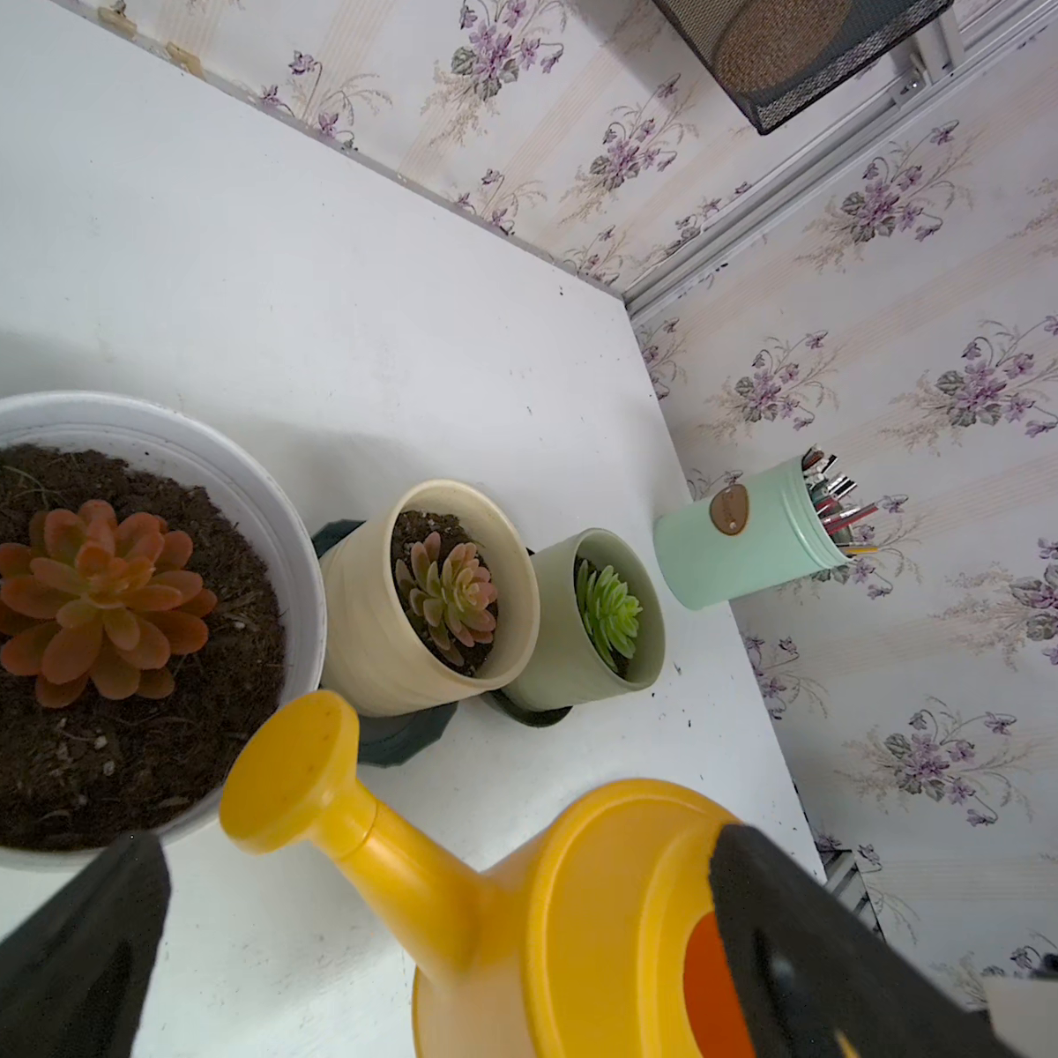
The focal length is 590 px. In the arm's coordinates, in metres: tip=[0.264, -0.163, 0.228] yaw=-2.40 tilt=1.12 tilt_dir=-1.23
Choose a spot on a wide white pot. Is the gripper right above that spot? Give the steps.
Wide white pot: at (66, 406)
Spot straight below the gripper: (252, 864)
Error right in the image ≈ -0.067 m
Error up in the image ≈ 0.120 m
Image right, in the arm's axes = (cos(yaw), sin(yaw)) = (cos(-2.40), sin(-2.40)) = (-0.737, -0.675)
Image up, in the arm's axes = (-sin(yaw), cos(yaw)) = (0.675, -0.737)
Move = error right × image right + error up × image up = -0.067 × (-0.737, -0.675) + 0.120 × (0.675, -0.737) = (0.130, -0.043) m
New position = tip + move = (0.264, -0.163) + (0.130, -0.043) = (0.394, -0.206) m
Distance to move = √(0.130² + (-0.043)²) = 0.137 m
Lined up (within 0.02 m)? 0.137 ≥ 0.02, so no
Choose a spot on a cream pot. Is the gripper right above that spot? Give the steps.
Cream pot: at (370, 627)
Spot straight below the gripper: (252, 864)
Error right in the image ≈ 0.072 m
Error up in the image ≈ 0.092 m
Image right, in the arm's axes = (cos(yaw), sin(yaw)) = (cos(-2.40), sin(-2.40)) = (-0.737, -0.675)
Image up, in the arm's axes = (-sin(yaw), cos(yaw)) = (0.675, -0.737)
Move = error right × image right + error up × image up = 0.072 × (-0.737, -0.675) + 0.092 × (0.675, -0.737) = (0.009, -0.116) m
New position = tip + move = (0.264, -0.163) + (0.009, -0.116) = (0.273, -0.279) m
Distance to move = √(0.009² + (-0.116)²) = 0.116 m
Lined up (within 0.02 m)? 0.116 ≥ 0.02, so no
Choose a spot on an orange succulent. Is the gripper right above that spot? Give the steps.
Orange succulent: at (98, 599)
Spot straight below the gripper: (252, 864)
Error right in the image ≈ -0.043 m
Error up in the image ≈ 0.064 m
Image right, in the arm's axes = (cos(yaw), sin(yaw)) = (cos(-2.40), sin(-2.40)) = (-0.737, -0.675)
Image up, in the arm's axes = (-sin(yaw), cos(yaw)) = (0.675, -0.737)
Move = error right × image right + error up × image up = -0.043 × (-0.737, -0.675) + 0.064 × (0.675, -0.737) = (0.075, -0.018) m
New position = tip + move = (0.264, -0.163) + (0.075, -0.018) = (0.339, -0.181) m
Distance to move = √(0.075² + (-0.018)²) = 0.077 m
Lined up (within 0.02 m)? 0.077 ≥ 0.02, so no
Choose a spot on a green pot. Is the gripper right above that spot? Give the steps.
Green pot: at (600, 609)
Spot straight below the gripper: (252, 864)
Error right in the image ≈ 0.239 m
Error up in the image ≈ 0.138 m
Image right, in the arm's axes = (cos(yaw), sin(yaw)) = (cos(-2.40), sin(-2.40)) = (-0.737, -0.675)
Image up, in the arm's axes = (-sin(yaw), cos(yaw)) = (0.675, -0.737)
Move = error right × image right + error up × image up = 0.239 × (-0.737, -0.675) + 0.138 × (0.675, -0.737) = (-0.083, -0.263) m
New position = tip + move = (0.264, -0.163) + (-0.083, -0.263) = (0.181, -0.426) m
Distance to move = √((-0.083)² + (-0.263)²) = 0.276 m
Lined up (within 0.02 m)? 0.276 ≥ 0.02, so no
